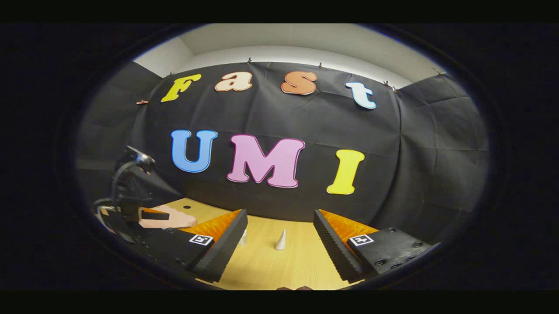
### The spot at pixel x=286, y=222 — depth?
708 mm

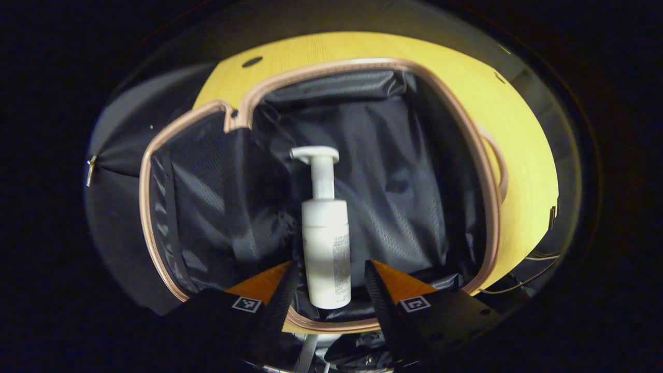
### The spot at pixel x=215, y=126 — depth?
158 mm

